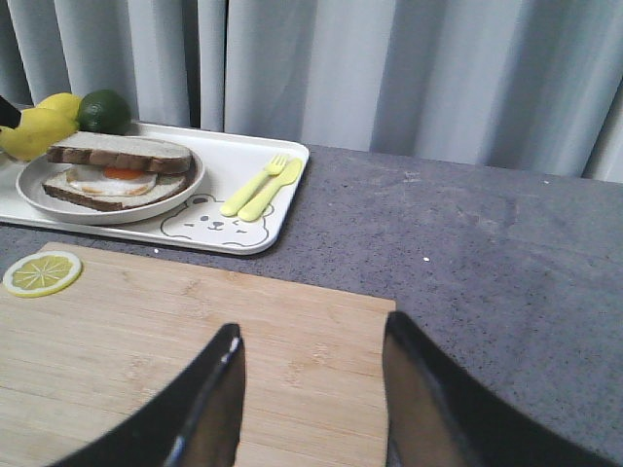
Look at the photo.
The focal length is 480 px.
How far must the end effector move forward until its tips are level with the tray at column 196, row 226? Answer in a sentence.
Answer: Measured along the approach axis, the fingertips are short of the tray at column 196, row 226 by 37.7 cm.
how much further does the gripper need to advance to be level with the wooden board at column 90, row 349
Answer in a sentence.
Answer: The approach-axis offset between the TCP and the wooden board at column 90, row 349 is 19.5 cm.
Which way is the tray at column 196, row 226 from the gripper, left or right? Answer in a sentence.
Answer: For alignment with the tray at column 196, row 226, the direction of travel is left.
